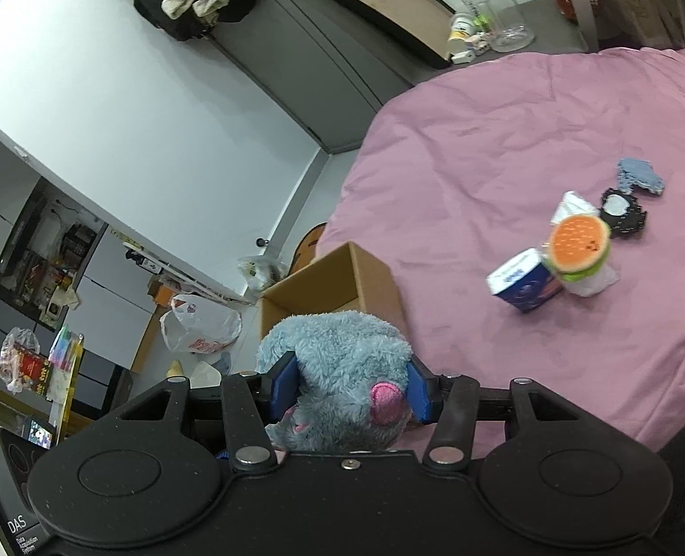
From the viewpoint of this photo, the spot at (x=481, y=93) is 18.2 in away.
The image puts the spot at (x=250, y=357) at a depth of 52.0 in.
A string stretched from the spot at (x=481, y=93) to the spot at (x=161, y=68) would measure 51.3 in.
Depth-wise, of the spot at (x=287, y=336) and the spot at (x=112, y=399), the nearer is the spot at (x=287, y=336).
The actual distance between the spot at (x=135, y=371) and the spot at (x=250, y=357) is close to 58.0 in.
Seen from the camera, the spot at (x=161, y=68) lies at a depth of 41.1 in.
